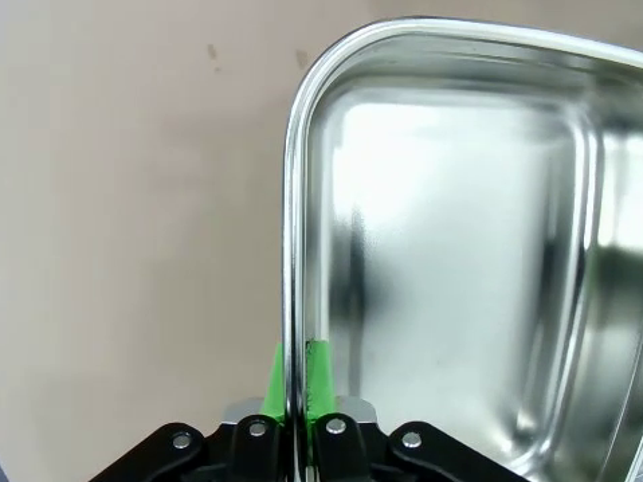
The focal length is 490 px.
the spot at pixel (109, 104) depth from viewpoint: 30 centimeters
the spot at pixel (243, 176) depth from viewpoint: 31 centimeters
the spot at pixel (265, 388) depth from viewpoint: 34 centimeters
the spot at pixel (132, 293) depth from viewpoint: 33 centimeters
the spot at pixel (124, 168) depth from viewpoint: 31 centimeters
